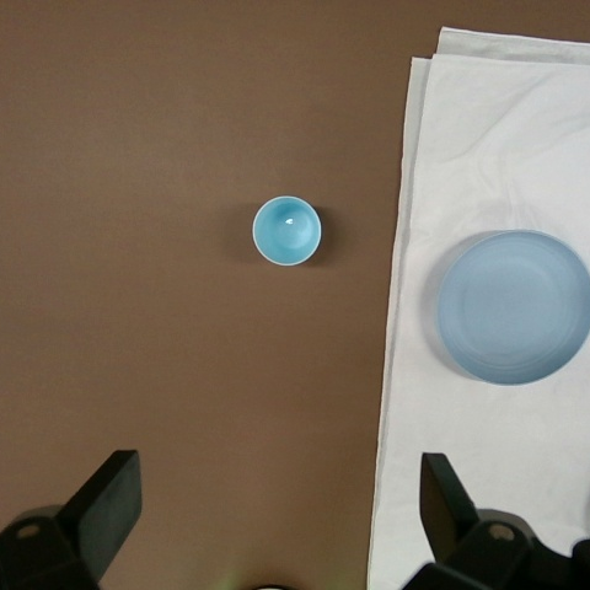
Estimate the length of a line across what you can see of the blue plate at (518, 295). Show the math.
Physical size ≈ 19.6 cm
Edges: (516, 231), (516, 384)
Apparent size = 384 - 231 = 153 px
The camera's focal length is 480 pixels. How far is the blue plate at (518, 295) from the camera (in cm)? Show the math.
Distance = focal length * physical size / apparent size = 480 * 19.6 / 153 = 61.5 cm
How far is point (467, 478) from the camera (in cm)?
65.3
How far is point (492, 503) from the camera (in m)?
0.66
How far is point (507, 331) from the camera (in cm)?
61.4
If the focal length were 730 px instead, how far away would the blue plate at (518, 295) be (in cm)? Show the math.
Distance = focal length * physical size / apparent size = 730 * 19.6 / 153 = 93.5 cm
